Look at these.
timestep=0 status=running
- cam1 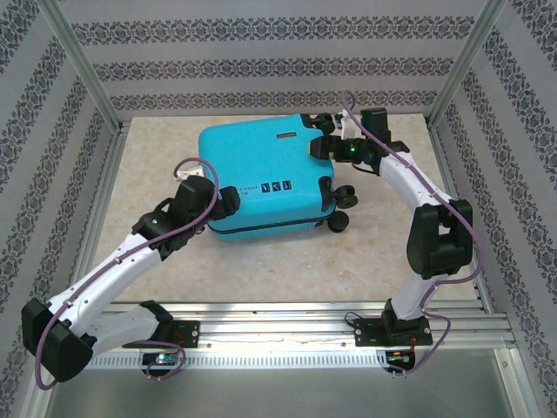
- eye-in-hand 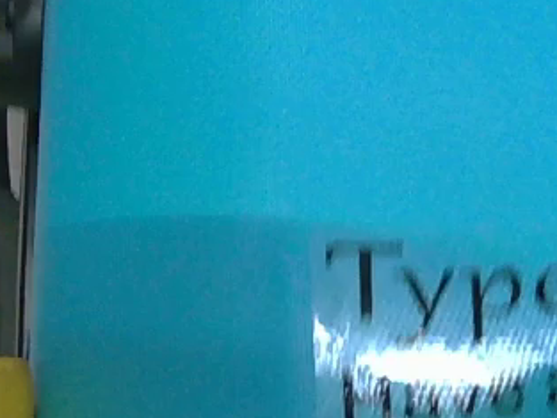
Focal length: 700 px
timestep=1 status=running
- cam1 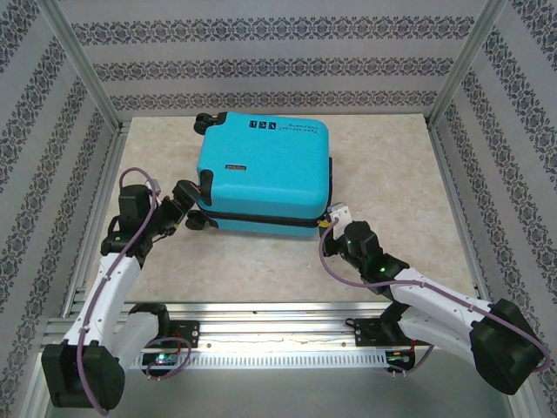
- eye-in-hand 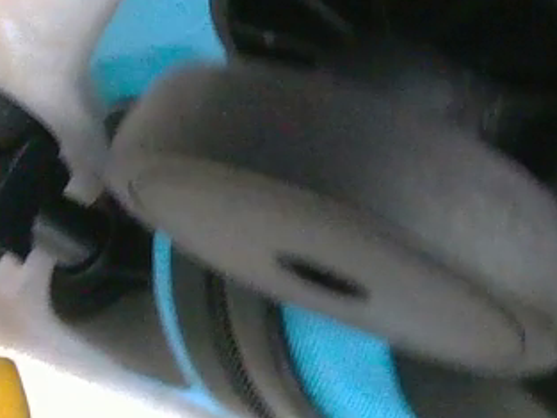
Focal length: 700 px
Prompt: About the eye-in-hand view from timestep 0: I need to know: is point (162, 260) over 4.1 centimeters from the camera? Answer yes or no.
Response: yes

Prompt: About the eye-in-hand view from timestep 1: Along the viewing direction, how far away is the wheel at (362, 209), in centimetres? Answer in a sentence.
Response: The z-distance from the camera to the wheel at (362, 209) is 6 centimeters.

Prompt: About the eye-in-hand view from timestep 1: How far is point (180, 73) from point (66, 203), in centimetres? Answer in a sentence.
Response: The Euclidean distance from point (180, 73) to point (66, 203) measures 13 centimeters.

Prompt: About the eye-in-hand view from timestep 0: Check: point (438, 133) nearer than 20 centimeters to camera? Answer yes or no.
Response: yes

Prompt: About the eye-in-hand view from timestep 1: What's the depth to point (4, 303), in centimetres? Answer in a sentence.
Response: Measured from the camera, point (4, 303) is 24 centimeters away.

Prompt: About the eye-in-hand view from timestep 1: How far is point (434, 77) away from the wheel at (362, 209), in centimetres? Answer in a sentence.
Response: The actual distance between point (434, 77) and the wheel at (362, 209) is close to 3 centimeters.

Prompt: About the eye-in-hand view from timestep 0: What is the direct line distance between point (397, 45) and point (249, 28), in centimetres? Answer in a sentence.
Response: The estimated distance from point (249, 28) to point (397, 45) is 2 centimeters.

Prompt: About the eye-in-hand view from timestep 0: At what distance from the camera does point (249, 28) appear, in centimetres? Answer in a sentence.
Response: Looking through the camera, point (249, 28) is about 10 centimeters away.

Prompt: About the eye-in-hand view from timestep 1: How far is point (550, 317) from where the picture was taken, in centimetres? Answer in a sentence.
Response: Looking through the camera, point (550, 317) is about 7 centimeters away.

